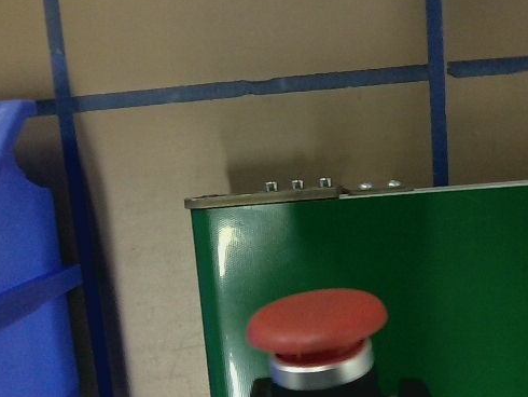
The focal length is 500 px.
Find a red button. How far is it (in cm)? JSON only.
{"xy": [318, 326], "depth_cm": 14.5}
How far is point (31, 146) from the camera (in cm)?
32.7
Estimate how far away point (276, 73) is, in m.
0.319
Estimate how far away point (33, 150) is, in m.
0.328
